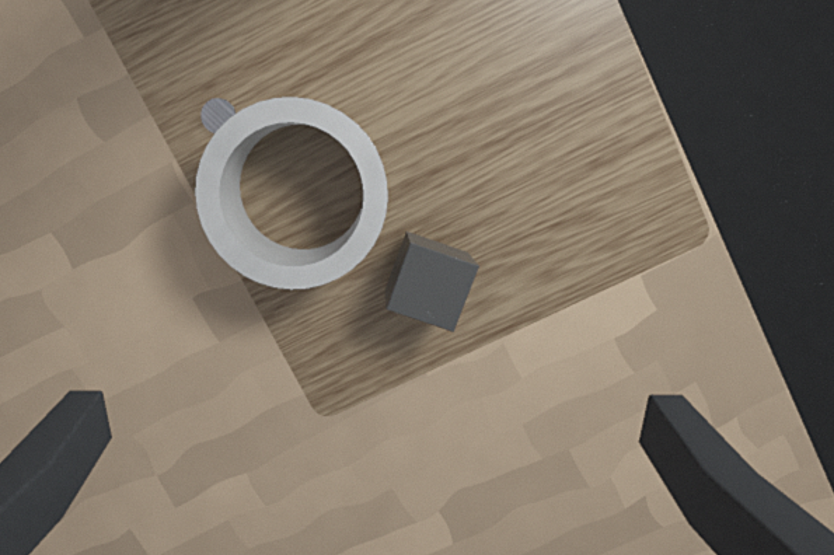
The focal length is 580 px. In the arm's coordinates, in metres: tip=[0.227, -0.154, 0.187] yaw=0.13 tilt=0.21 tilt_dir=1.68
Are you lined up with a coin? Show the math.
Coin: at (216, 114)
Spot straight below the gripper: (372, 235)
Gap right in the image ≈ -0.091 m
Gap up in the image ≈ 0.064 m
Image right, in the arm's axes = (cos(yaw), sin(yaw)) = (cos(0.13), sin(0.13)) = (0.992, 0.130)
Image up, in the arm's axes = (-sin(yaw), cos(yaw)) = (-0.130, 0.992)
Move = gap right × image right + gap up × image up = -0.091 × (0.992, 0.130) + 0.064 × (-0.130, 0.992) = (-0.099, 0.052) m
New position = tip + move = (0.227, -0.154) + (-0.099, 0.052) = (0.128, -0.102) m
Distance to move = √((-0.099)² + 0.052²) = 0.112 m
Lined up (within 0.02 m)? 0.112 ≥ 0.02, so no
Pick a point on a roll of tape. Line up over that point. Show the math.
Roll of tape: at (233, 216)
Spot straight below the gripper: (372, 235)
Gap right in the image ≈ -0.078 m
Gap up in the image ≈ 0.007 m
Image right, in the arm's axes = (cos(yaw), sin(yaw)) = (cos(0.13), sin(0.13)) = (0.992, 0.130)
Image up, in the arm's axes = (-sin(yaw), cos(yaw)) = (-0.130, 0.992)
Move = gap right × image right + gap up × image up = -0.078 × (0.992, 0.130) + 0.007 × (-0.130, 0.992) = (-0.078, -0.003) m
New position = tip + move = (0.227, -0.154) + (-0.078, -0.003) = (0.149, -0.157) m
Distance to move = √((-0.078)² + (-0.003)²) = 0.078 m
Lined up before moving (within 0.02 m)? 0.078 ≥ 0.02, so no
